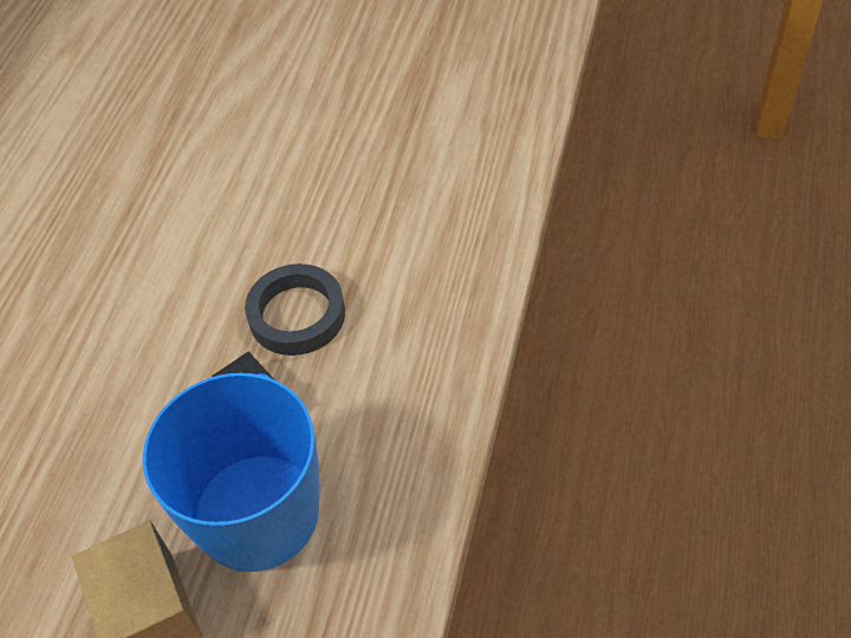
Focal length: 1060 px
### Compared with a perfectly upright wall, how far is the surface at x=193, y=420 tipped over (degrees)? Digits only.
5

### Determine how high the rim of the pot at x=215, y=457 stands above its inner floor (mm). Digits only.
128

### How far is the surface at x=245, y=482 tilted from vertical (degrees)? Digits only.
90

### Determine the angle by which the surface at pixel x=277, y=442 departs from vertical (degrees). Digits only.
8

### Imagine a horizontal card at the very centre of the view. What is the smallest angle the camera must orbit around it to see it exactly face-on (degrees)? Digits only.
36

